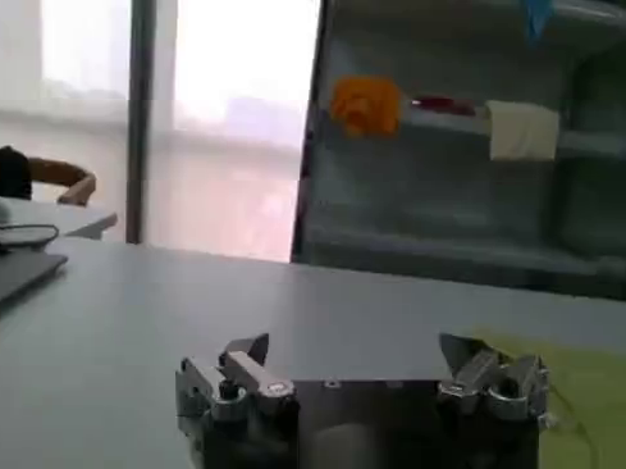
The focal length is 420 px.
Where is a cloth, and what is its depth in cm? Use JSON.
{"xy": [524, 122], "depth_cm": 115.7}
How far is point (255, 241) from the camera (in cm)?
176.9
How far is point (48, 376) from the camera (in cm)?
30.8
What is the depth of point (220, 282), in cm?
54.1
